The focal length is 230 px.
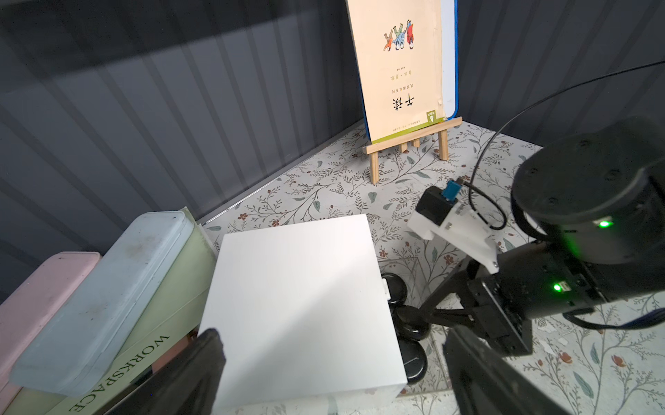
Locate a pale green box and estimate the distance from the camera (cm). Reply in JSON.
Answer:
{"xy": [162, 297], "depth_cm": 28.0}

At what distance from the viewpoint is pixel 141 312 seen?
0.865ft

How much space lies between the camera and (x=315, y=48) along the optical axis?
51.8 centimetres

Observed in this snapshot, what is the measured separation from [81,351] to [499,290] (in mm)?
384

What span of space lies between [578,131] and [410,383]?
641 mm

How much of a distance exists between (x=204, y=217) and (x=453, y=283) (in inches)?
19.23

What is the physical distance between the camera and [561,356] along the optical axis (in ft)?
0.931

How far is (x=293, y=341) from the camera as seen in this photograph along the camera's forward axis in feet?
0.615

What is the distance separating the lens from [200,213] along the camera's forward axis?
0.512 m

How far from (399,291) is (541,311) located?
163 millimetres

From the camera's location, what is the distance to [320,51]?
20.81 inches

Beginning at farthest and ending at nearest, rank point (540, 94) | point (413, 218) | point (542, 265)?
point (540, 94), point (413, 218), point (542, 265)

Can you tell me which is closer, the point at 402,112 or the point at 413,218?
the point at 413,218

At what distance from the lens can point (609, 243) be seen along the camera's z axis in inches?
5.43

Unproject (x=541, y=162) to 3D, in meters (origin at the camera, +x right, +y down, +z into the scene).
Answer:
(0.134, -0.027, 0.149)

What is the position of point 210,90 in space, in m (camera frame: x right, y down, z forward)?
(-0.218, -0.195, 0.416)

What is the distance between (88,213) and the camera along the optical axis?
0.377 m

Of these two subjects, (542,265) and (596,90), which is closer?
(542,265)
